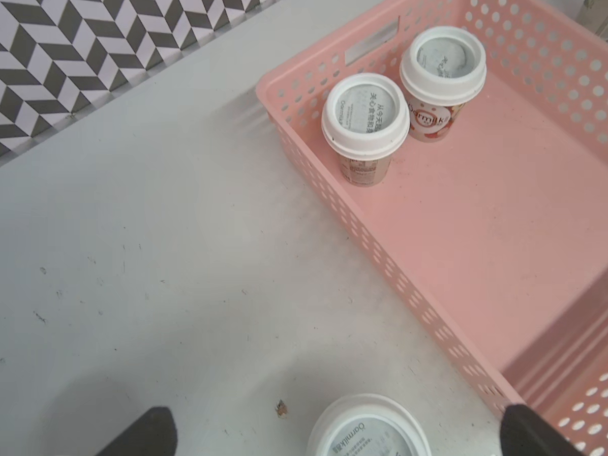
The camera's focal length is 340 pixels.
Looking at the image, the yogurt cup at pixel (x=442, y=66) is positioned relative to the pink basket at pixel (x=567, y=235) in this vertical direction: up.
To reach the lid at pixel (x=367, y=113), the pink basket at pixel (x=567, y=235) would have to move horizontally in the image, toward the left.
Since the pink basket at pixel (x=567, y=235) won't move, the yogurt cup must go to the right in the image to meet it.
